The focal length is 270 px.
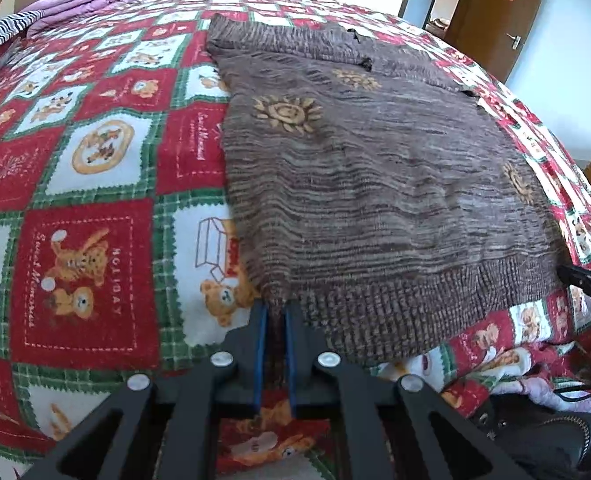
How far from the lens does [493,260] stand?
172 mm

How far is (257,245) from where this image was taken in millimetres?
135

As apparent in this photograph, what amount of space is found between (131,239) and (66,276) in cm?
4.4

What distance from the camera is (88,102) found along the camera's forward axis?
0.573 ft

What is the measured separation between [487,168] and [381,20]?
943 mm

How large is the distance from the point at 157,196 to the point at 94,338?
8.6cm

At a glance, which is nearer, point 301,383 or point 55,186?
point 301,383

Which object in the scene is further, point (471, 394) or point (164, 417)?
point (471, 394)

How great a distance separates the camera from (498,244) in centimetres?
18.1

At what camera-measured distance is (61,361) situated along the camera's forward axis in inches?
3.40

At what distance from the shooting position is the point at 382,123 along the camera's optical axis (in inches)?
8.53

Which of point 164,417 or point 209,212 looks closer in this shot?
point 164,417

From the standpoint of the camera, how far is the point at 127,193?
0.136 metres

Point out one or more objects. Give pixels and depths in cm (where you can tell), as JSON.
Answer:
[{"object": "brown door", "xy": [498, 4]}, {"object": "brown knitted sweater", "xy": [370, 176], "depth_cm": 17.3}]

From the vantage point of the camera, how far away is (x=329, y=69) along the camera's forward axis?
0.276 metres

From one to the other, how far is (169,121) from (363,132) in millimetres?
151

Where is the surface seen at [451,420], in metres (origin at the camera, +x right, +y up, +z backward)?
(0.040, -0.044, -0.047)

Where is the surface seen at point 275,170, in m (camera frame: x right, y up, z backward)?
(-0.012, 0.043, -0.161)
